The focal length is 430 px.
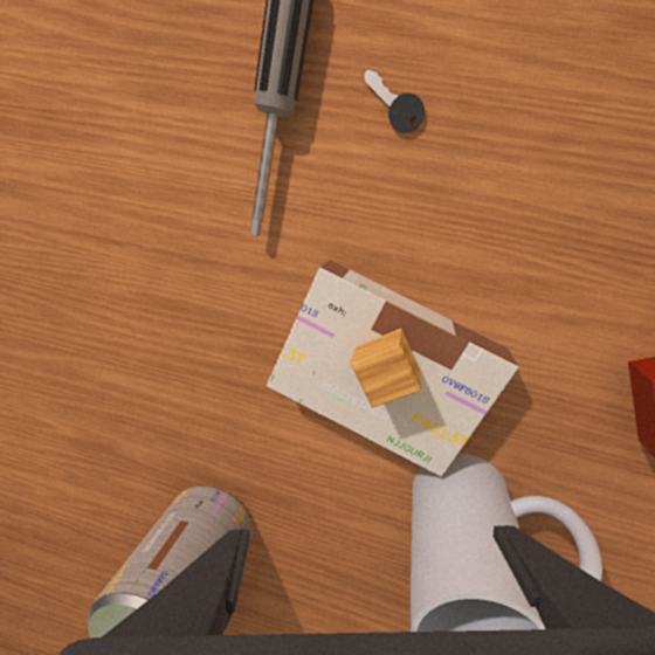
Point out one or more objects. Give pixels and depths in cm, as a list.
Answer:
- key (398,104): 24.1 cm
- box (435,345): 25.0 cm
- block (386,369): 22.9 cm
- can (167,552): 28.9 cm
- screwdriver (277,81): 23.2 cm
- mug (471,551): 22.1 cm

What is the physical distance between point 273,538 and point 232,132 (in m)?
0.317

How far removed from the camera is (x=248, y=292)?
0.298 metres

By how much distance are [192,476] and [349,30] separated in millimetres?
341

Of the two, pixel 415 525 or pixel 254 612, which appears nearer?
pixel 415 525

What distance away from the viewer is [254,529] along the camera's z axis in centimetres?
36.3

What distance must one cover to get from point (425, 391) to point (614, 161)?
16.4 centimetres

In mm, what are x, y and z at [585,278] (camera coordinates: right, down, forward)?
(153, -29, 252)

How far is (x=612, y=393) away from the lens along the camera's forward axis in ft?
0.884

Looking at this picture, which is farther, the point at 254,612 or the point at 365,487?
the point at 254,612

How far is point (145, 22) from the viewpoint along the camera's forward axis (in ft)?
0.847

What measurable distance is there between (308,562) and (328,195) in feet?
0.980

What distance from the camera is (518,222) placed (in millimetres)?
250

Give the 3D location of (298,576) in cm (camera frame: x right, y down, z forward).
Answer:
(-2.5, 21.6, 36.9)

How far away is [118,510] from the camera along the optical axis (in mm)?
389

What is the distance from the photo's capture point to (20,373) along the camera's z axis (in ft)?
1.191

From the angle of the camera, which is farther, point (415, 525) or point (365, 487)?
point (365, 487)

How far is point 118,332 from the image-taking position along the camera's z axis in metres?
0.330
